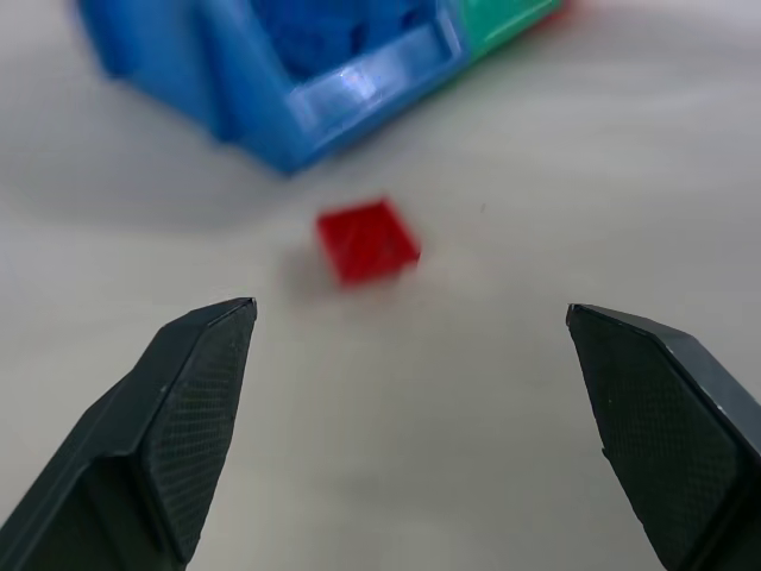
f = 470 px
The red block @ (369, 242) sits 174 millimeters from the camera.
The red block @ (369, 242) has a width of 33 millimeters.
